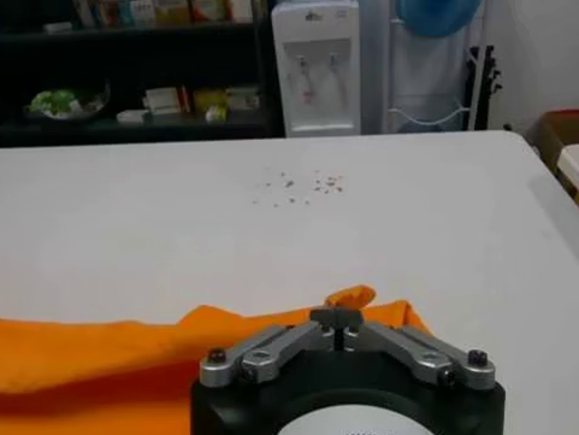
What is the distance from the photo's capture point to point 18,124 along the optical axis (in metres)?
1.93

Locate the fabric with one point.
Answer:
(352, 297)

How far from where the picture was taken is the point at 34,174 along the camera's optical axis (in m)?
0.66

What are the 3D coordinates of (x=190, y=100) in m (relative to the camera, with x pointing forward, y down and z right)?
(1.858, -0.532, -0.447)

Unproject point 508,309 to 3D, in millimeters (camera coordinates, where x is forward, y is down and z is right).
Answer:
(321, 77, 184)

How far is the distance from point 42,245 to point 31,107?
5.378ft

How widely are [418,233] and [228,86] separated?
1.61 m

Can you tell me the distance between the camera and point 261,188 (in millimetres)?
538

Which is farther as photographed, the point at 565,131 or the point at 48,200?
the point at 565,131

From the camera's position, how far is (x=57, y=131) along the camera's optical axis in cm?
182.2

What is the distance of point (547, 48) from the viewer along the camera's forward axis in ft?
5.16

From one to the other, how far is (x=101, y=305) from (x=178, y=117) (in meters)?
1.55

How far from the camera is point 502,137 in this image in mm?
575

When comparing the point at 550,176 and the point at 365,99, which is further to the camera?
the point at 365,99

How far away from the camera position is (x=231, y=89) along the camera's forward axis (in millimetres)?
1779

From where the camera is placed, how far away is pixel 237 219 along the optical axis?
481 millimetres

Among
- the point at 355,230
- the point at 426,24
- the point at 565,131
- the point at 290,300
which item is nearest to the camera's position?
the point at 290,300

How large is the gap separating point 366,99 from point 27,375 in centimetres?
172.0
